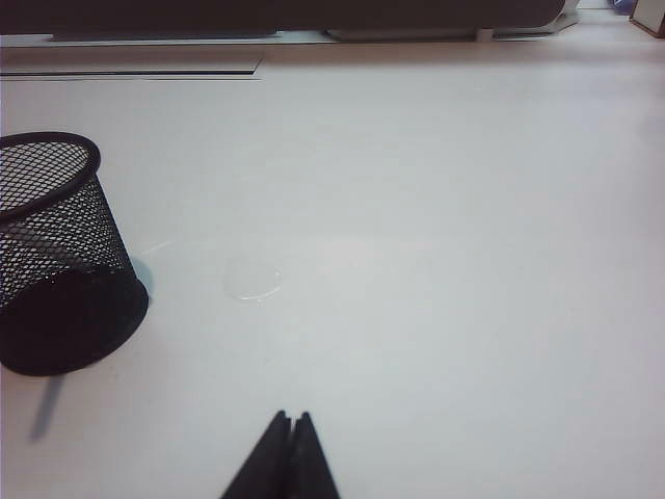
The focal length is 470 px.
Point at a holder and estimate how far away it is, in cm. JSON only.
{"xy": [57, 261], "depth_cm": 23.3}
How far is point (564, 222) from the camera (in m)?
0.35
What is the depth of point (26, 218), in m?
0.20
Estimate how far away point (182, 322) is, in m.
0.28
